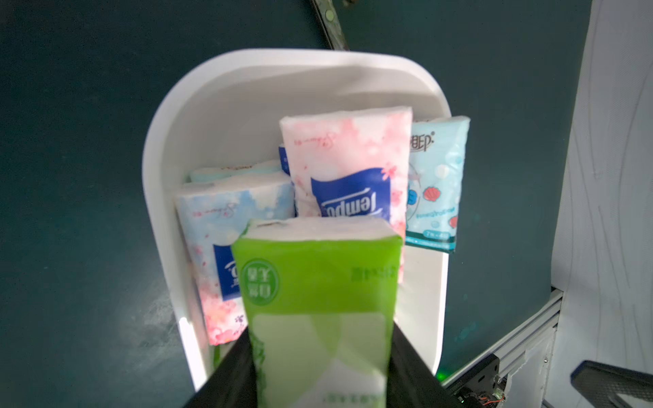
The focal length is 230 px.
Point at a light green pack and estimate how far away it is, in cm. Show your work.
Location: (318, 300)
Opposite edges: (246, 312), (394, 312)
Span in pixels = 394 − 246 = 148 px
True span ≈ 4.2 cm
Depth = focal length × true span ÷ span in pixels = 230 × 4.2 ÷ 148 = 6.5 cm
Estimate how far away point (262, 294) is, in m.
0.063
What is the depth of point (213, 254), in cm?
9.9
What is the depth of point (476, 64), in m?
0.224
